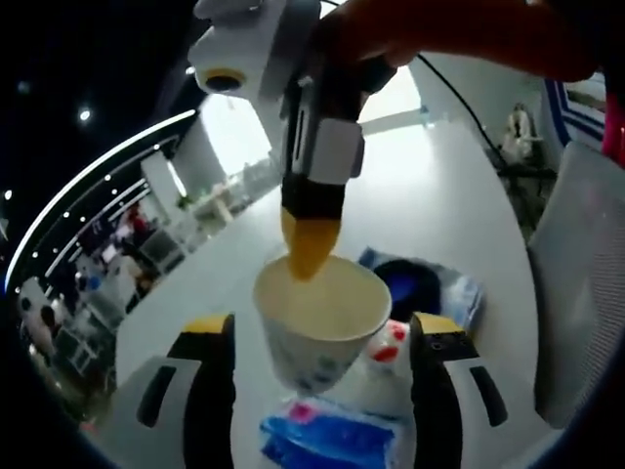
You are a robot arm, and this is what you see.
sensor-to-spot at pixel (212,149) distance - 395 cm
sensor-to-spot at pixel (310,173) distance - 9 cm
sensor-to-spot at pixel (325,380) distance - 10 cm
